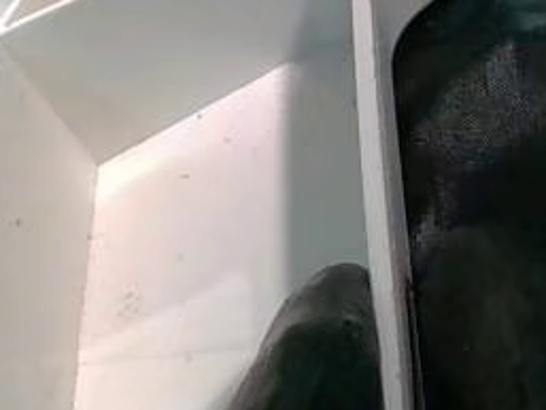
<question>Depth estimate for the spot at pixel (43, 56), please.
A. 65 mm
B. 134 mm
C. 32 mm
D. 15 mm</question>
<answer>B. 134 mm</answer>
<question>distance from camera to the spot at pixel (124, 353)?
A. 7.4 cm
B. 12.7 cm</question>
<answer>B. 12.7 cm</answer>
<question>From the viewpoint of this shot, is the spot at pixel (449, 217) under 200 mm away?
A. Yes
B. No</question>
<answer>A. Yes</answer>
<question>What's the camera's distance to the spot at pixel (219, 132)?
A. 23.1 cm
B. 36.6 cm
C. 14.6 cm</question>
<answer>C. 14.6 cm</answer>
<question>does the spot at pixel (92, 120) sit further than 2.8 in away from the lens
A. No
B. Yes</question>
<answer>B. Yes</answer>
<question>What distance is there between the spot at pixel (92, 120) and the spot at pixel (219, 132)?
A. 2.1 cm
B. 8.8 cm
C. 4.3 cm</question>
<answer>A. 2.1 cm</answer>
